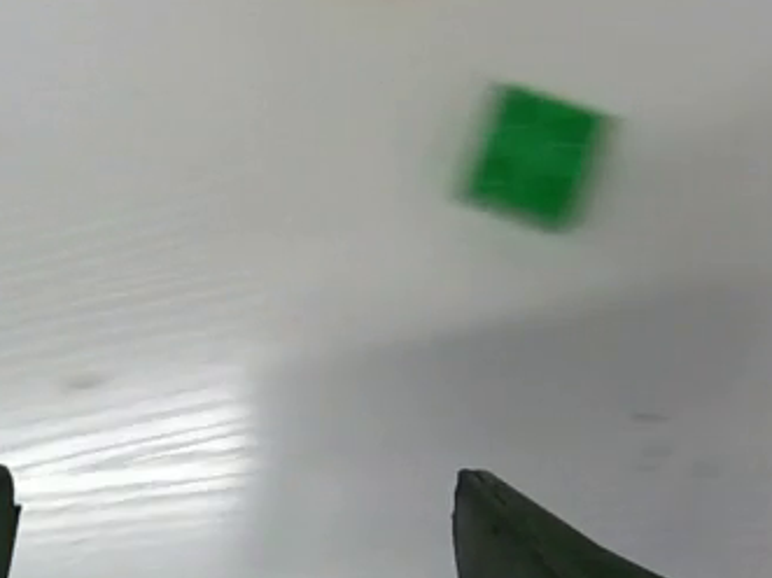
In which direction, left or right, would the lime-green studded brick near (537, 152) need to slide to be horizontally centred in this wrist-camera image?
(A) left
(B) right
(A) left
Can you tell me if the lime-green studded brick near (537, 152) is too wide for a gripper that opens to 40 millimetres?
(A) No
(B) Yes
(A) No
